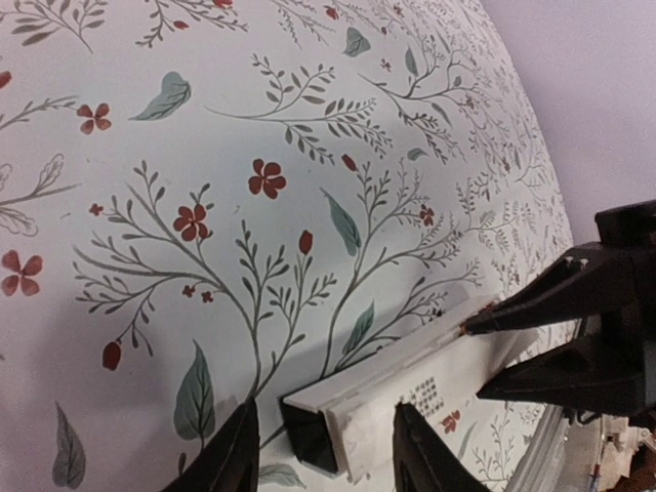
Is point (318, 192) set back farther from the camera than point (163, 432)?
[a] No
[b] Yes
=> b
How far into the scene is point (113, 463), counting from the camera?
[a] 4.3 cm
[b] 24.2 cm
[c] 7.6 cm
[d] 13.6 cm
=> c
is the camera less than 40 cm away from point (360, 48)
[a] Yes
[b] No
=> a
